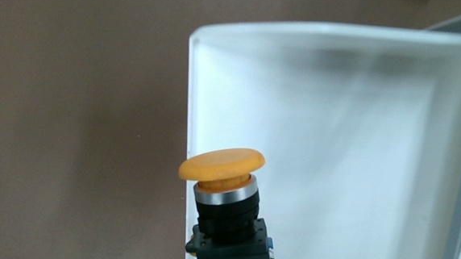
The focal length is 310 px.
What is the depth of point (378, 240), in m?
0.271
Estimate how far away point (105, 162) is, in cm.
45.1
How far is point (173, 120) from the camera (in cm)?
44.0
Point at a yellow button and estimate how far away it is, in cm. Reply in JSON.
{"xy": [221, 170], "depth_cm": 14.2}
